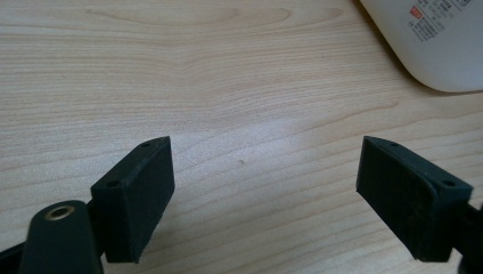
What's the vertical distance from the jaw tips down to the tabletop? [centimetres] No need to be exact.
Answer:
2 centimetres
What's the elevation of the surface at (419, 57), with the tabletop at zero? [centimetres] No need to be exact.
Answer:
2 centimetres
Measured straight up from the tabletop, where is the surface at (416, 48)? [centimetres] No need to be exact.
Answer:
2 centimetres
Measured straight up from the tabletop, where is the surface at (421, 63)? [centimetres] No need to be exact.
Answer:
2 centimetres
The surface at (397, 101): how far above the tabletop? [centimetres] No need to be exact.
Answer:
0 centimetres
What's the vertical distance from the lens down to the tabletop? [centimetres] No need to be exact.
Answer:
12 centimetres
